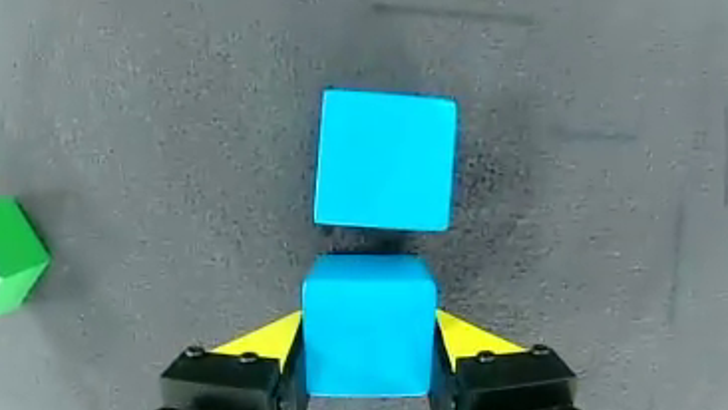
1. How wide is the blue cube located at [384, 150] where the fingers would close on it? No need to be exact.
1 inch.
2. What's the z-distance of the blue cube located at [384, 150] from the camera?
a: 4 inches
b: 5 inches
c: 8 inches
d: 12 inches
a
